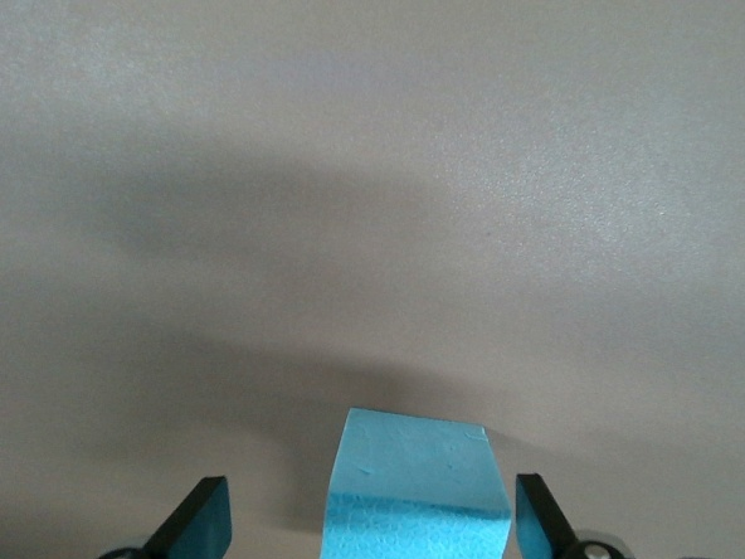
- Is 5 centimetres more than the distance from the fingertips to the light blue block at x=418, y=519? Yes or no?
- Yes
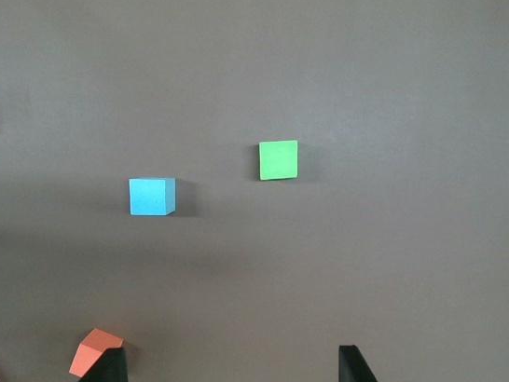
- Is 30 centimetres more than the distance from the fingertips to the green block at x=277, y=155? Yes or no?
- No
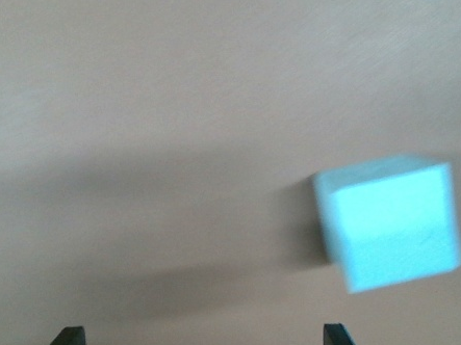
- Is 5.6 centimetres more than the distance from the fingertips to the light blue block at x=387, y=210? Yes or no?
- No
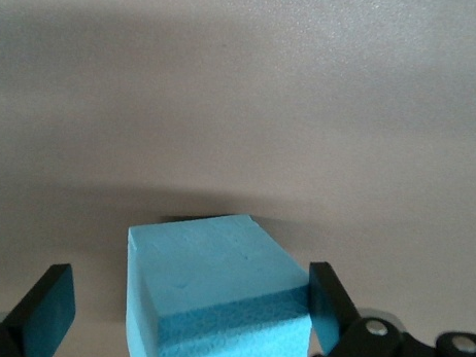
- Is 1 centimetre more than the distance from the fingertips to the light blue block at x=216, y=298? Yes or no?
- No
